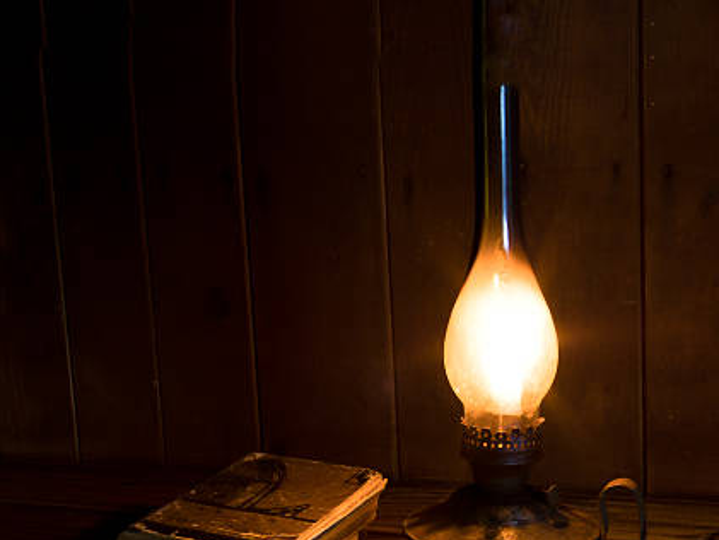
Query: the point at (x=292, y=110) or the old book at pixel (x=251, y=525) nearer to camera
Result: The old book at pixel (x=251, y=525) sits closer.
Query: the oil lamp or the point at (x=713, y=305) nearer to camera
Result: The oil lamp sits closer.
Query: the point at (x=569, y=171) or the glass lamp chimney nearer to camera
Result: The glass lamp chimney sits closer.
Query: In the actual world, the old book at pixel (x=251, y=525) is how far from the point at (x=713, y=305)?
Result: I get 0.5 m.
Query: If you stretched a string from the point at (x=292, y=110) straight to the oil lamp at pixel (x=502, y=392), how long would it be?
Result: Somewhere around 0.4 m.
